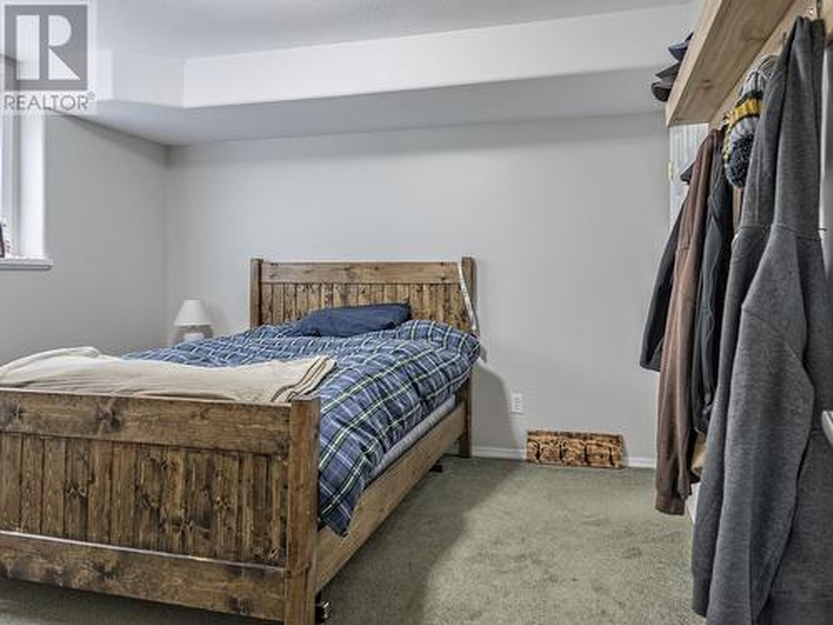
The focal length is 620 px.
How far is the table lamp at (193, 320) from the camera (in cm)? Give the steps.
Edges: (192, 298), (192, 341)
True span ≈ 28.2 cm
Span in pixels = 341 - 298 = 43 px
Distance from the camera = focal length × true span / span in pixels = 620 × 28.2 / 43 = 406.6 cm
